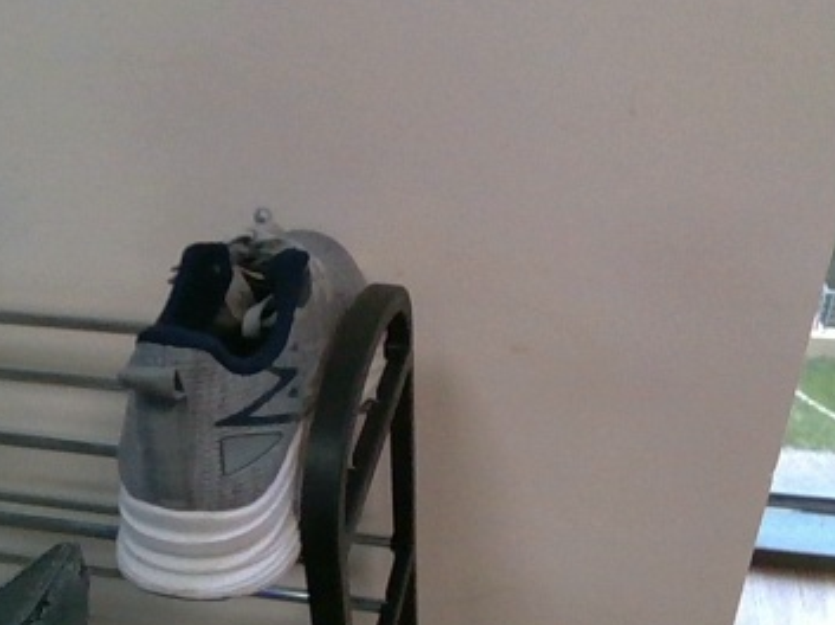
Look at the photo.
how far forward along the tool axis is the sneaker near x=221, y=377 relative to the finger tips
Roughly 238 mm ahead of the tips.
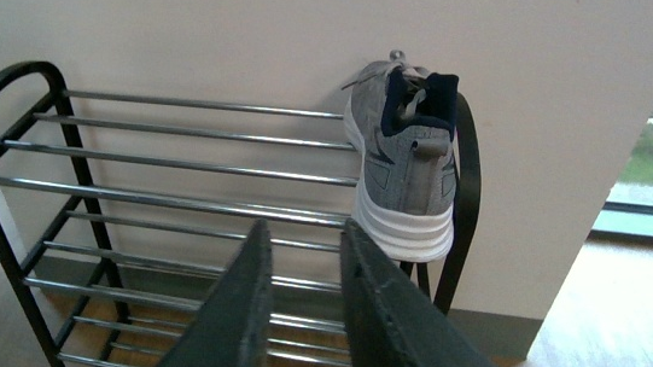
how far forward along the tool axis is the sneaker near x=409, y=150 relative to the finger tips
Roughly 192 mm ahead of the tips.
